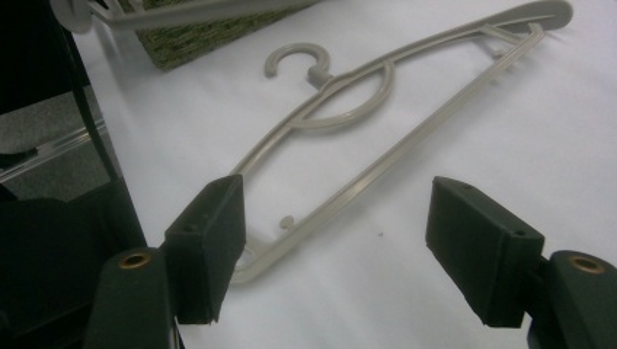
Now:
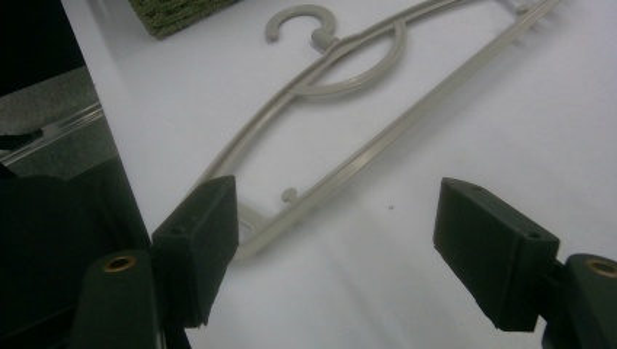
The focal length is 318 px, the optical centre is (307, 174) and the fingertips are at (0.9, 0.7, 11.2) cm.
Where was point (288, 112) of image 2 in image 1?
[285, 144]
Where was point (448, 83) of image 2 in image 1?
[433, 120]
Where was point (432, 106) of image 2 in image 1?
[418, 141]
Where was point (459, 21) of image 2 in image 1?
[442, 61]
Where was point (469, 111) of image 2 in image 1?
[452, 144]
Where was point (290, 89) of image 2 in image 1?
[288, 122]
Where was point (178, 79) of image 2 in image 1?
[182, 109]
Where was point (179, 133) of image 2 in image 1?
[182, 160]
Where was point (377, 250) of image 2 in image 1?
[368, 275]
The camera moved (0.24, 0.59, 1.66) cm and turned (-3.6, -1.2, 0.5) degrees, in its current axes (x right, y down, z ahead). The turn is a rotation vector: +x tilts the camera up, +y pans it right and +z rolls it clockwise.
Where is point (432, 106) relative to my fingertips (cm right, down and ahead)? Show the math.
Same point in image 1: (418, 141)
Lens distortion: small
Corrected for the turn = (418, 141) rotated by (3.6, 1.2, -0.5) degrees = (426, 119)
Shift in y = 119 - 106 = 13 px
Pixels from centre = 119 - 174 = -55 px
Depth = (focal length * move down - pixels from centre * move ahead) / shift = (318 * 0.59 - (-55) * 1.66) / 13 = (187.62 - (-91.3)) / 13 = 278.92 / 13 = 21.5 cm
Right of the camera = (x - centre x) * depth / focal length = (432 - 307) * 21.5 / 318 = 8.5 cm
Down from the camera = (y - centre y) * depth / focal length = (106 - 174) * 21.5 / 318 = -4.6 cm
Offset = (right, down, depth) - fingertips = (8.5, -4.6, 21.5) - (0.9, 0.7, 11.2) = (7.6, -5.3, 10.3) cm
Would the fingertips close on that exact spot? no
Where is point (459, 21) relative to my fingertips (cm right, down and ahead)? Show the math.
Same point in image 1: (442, 61)
Lens distortion: small
Corrected for the turn = (442, 61) rotated by (3.6, 1.2, -0.5) degrees = (452, 36)
Shift in y = 36 - 21 = 15 px
Pixels from centre = 36 - 174 = -138 px
Depth = (focal length * move down - pixels from centre * move ahead) / shift = (318 * 0.59 - (-138) * 1.66) / 15 = (187.62 - (-229.08)) / 15 = 416.7 / 15 = 27.8 cm
Right of the camera ≈ 13.4 cm
Down from the camera ≈ -13.6 cm
Offset = (right, down, depth) - fingertips = (13.4, -13.6, 27.8) - (0.9, 0.7, 11.2) = (12.5, -14.3, 16.6) cm
Would the fingertips close on that exact spot? no
